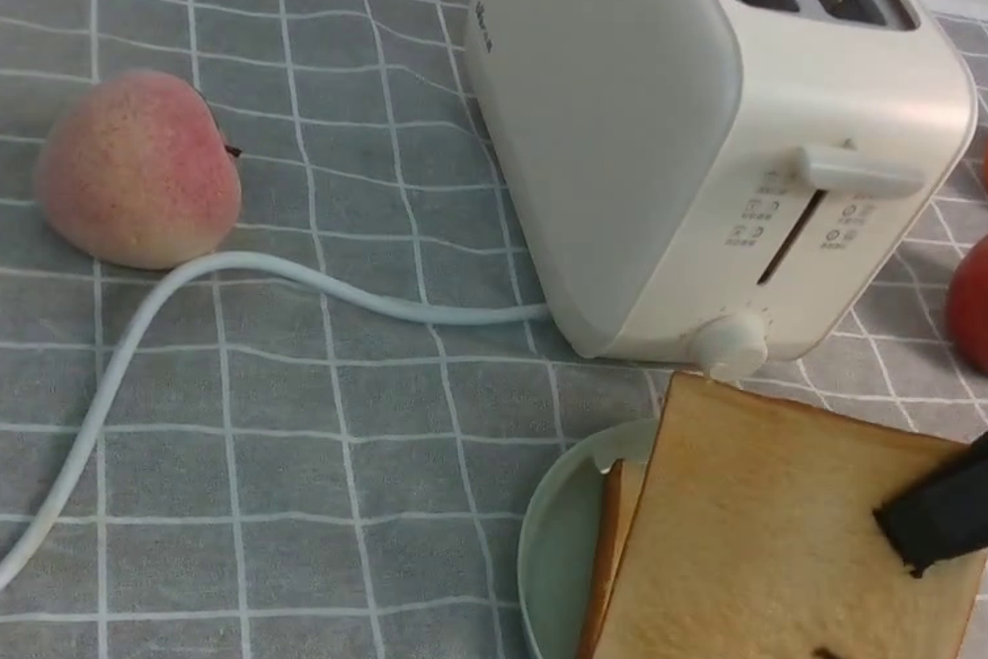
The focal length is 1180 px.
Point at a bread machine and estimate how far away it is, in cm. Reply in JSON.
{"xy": [730, 109], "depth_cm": 40.1}
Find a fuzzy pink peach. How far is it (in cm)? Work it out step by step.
Location: (135, 171)
Edges: (90, 89), (178, 264)
Apparent size = sqrt((178 - 90)^2 + (264 - 89)^2) = 196 px
Actual size: about 7.1 cm
Depth = focal length * actual size / apparent size = 1180 * 7.1 / 196 = 42.7 cm
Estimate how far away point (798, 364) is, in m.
0.56
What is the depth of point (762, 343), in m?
0.48
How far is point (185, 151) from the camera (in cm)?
44.3
